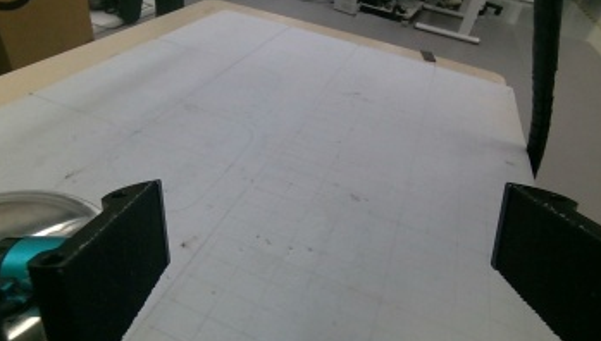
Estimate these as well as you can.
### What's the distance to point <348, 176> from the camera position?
~0.348 meters

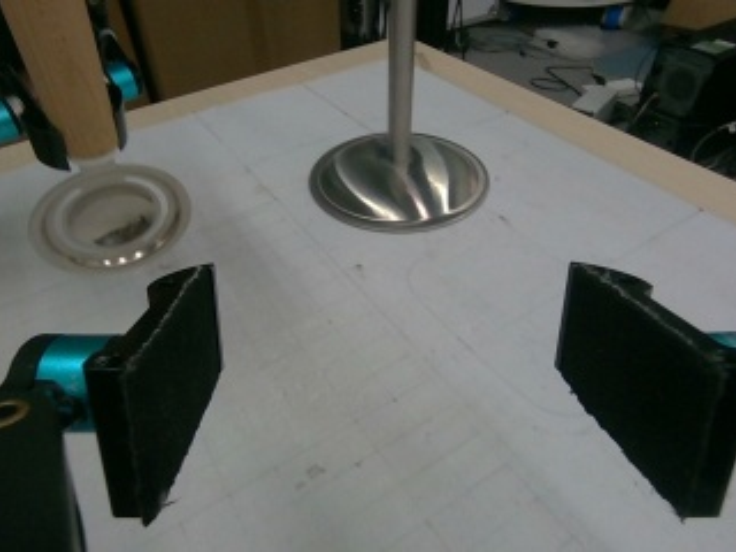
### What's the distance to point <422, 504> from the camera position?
~0.228 meters

